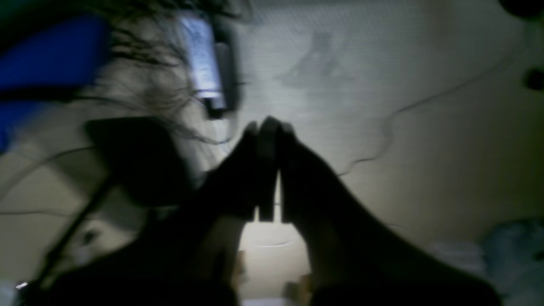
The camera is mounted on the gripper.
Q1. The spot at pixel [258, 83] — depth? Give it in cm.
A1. 25.9 cm

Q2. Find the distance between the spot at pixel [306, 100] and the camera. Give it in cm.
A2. 27.4 cm

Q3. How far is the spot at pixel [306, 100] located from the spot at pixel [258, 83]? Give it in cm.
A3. 6.0 cm

